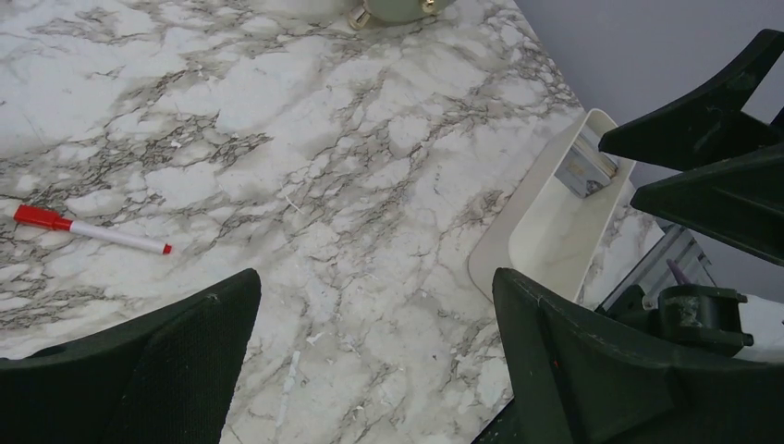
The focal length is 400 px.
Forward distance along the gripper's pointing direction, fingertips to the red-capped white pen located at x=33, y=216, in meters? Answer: 0.117
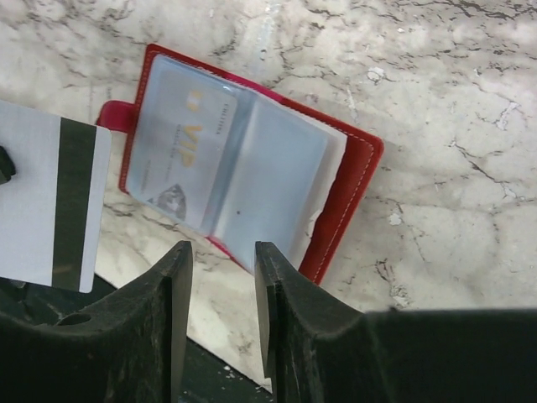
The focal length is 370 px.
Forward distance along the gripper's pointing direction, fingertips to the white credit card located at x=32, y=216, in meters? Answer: 0.012
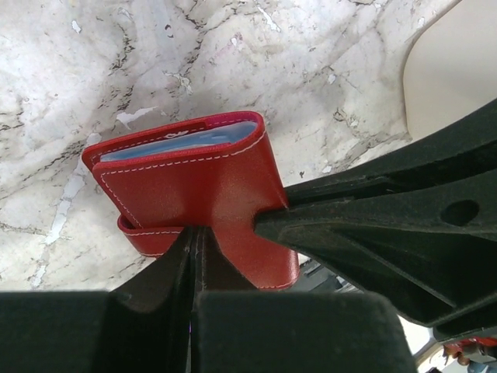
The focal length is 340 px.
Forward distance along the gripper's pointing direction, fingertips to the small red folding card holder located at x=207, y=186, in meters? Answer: 0.005
